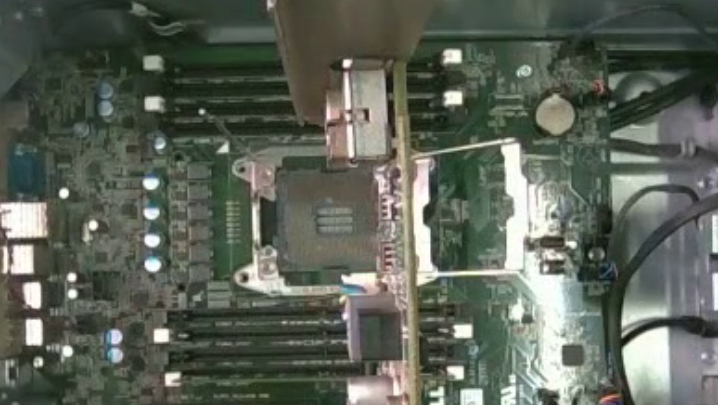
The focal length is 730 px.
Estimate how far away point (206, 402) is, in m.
0.370
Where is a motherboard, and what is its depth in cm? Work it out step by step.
Pixel: (212, 244)
Opposite edges: (41, 317), (600, 317)
Size in the image = 600 - 41 = 559 px
Physical size ≈ 28.1 cm
Distance from the camera = focal length × physical size / size in the image = 730 × 28.1 / 559 = 36.7 cm
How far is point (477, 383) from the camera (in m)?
0.371
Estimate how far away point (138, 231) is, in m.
0.370
